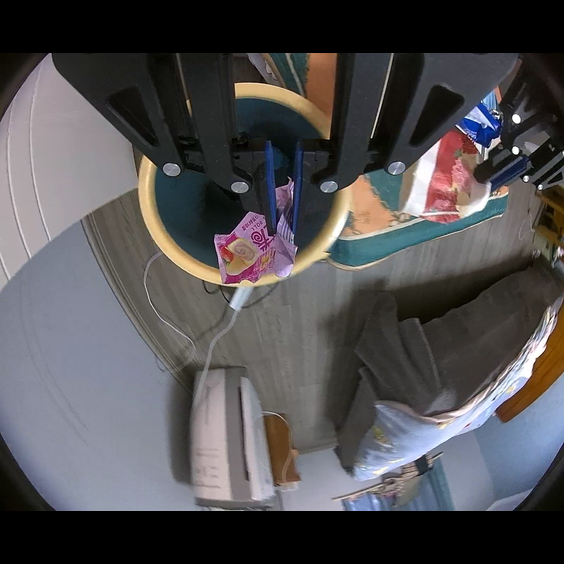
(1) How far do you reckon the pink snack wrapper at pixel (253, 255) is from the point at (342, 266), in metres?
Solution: 0.259 m
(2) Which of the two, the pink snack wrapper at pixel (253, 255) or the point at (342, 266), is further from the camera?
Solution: the point at (342, 266)
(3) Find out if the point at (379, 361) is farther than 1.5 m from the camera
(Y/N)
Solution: N
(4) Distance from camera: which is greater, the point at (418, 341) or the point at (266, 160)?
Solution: the point at (418, 341)
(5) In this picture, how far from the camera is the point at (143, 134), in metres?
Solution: 0.047 m
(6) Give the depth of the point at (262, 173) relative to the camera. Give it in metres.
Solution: 0.074 m
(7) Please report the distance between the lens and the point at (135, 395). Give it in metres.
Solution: 0.456 m
